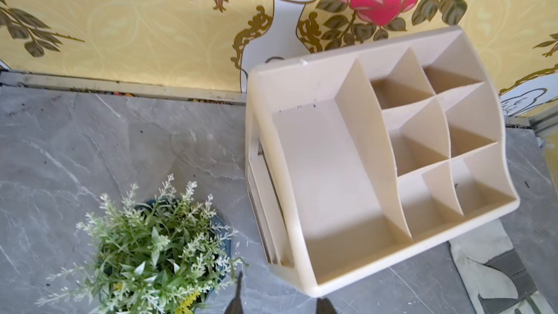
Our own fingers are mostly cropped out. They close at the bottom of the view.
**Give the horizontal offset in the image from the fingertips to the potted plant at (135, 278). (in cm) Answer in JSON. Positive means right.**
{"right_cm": -12.4}

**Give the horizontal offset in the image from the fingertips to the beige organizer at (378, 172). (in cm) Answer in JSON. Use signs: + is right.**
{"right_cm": 8.6}

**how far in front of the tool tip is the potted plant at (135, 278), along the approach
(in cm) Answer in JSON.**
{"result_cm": 9.3}

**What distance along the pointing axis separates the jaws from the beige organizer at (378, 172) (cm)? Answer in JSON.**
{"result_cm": 12.3}

